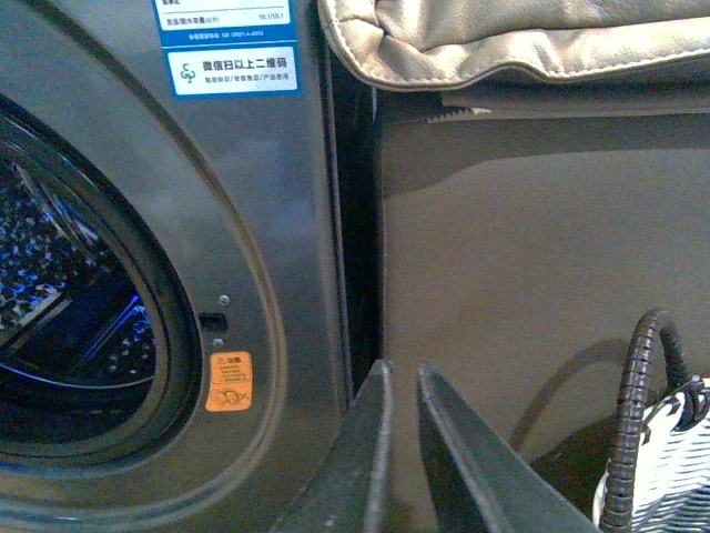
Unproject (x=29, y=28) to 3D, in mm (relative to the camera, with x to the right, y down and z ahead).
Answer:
(-157, -117, 211)

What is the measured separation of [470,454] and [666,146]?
0.817 ft

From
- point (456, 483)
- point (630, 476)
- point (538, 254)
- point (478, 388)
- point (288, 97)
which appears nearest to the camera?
point (456, 483)

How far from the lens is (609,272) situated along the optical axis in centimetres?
27.7

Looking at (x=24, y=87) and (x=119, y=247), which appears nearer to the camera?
(x=24, y=87)

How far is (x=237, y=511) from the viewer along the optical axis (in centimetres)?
40.3

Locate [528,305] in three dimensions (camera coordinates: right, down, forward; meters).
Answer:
(0.115, 0.023, 0.293)

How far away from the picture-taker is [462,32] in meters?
0.205

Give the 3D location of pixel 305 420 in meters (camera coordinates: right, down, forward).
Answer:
(-0.039, 0.115, 0.343)

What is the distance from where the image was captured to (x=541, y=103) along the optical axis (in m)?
0.230

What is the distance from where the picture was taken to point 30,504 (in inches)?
17.36

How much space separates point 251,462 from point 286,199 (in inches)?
9.42

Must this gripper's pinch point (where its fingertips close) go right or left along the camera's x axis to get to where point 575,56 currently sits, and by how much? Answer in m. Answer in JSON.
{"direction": "right", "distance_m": 0.093}

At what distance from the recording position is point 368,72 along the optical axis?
0.195 metres

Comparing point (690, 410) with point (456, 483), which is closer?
point (456, 483)

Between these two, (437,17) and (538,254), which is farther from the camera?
(538,254)

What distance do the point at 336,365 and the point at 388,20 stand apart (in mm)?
219

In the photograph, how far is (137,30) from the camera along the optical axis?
209 millimetres

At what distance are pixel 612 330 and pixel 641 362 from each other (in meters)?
0.104

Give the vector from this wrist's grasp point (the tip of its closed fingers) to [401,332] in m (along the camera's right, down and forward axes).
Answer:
(0.025, 0.021, 0.214)

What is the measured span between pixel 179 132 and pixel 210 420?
22.9 centimetres

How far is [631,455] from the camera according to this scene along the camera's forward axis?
189 mm

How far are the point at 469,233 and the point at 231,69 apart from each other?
0.162m

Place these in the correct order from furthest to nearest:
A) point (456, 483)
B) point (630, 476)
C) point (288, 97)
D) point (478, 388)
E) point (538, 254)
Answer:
point (478, 388)
point (538, 254)
point (288, 97)
point (630, 476)
point (456, 483)

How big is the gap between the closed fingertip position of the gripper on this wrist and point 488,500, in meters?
0.042

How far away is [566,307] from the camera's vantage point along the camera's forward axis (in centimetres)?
29.1

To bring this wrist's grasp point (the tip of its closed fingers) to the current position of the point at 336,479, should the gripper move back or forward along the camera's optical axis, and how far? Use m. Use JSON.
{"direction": "back", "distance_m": 0.036}
